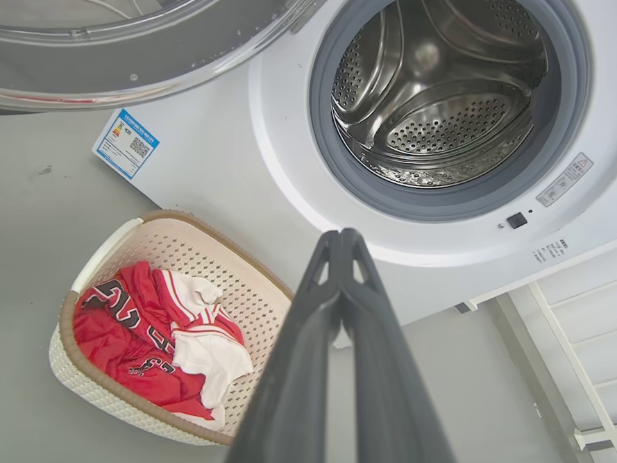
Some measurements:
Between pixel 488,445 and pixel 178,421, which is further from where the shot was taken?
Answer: pixel 488,445
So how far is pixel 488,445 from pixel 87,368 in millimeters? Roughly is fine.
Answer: 1202 mm
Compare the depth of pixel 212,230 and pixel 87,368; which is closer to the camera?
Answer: pixel 87,368
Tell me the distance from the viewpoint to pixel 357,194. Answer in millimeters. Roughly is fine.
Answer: 530 mm
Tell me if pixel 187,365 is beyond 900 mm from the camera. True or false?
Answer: false
